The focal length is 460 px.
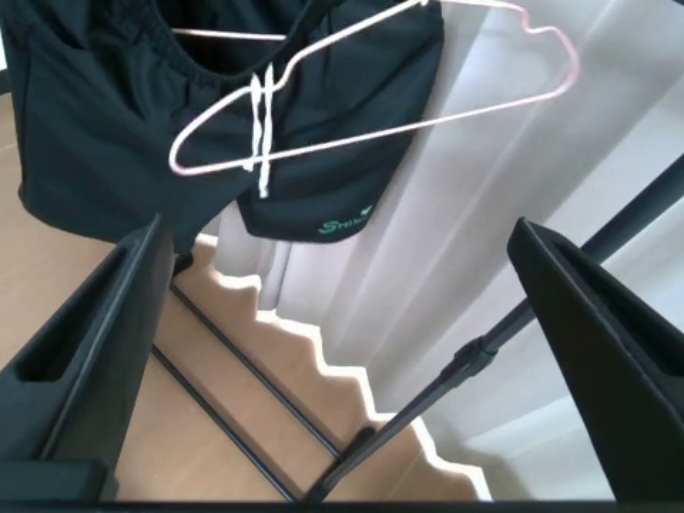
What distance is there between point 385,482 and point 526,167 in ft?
2.921

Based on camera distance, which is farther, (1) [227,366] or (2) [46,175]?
(1) [227,366]

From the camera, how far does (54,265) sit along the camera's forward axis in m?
1.246

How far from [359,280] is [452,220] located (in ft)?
1.107

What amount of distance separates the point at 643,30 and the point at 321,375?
103.4cm

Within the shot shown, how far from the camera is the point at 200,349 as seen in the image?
1206 mm

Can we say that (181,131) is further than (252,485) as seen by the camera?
No

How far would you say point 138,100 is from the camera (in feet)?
1.777

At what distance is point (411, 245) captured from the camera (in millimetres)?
857

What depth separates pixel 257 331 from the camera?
1.277 metres

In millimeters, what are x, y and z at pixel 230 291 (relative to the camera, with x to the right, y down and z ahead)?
(-330, 103, 1324)

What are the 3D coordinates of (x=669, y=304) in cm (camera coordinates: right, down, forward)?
(42.8, 6.3, 62.6)

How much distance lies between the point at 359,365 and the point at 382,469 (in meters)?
0.269

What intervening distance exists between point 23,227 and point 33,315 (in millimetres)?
306

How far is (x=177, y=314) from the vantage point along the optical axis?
1244 mm

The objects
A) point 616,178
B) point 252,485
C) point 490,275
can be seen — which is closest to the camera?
point 616,178

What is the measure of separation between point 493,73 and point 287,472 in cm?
97.5

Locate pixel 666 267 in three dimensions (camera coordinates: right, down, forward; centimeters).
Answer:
(40.4, 1.3, 59.5)

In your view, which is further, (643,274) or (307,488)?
(307,488)

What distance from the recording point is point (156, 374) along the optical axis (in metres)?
1.141

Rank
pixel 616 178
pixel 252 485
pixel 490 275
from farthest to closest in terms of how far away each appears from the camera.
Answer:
pixel 252 485 > pixel 490 275 > pixel 616 178

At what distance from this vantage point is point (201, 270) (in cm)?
134.0

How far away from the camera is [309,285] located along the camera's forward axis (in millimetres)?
1177
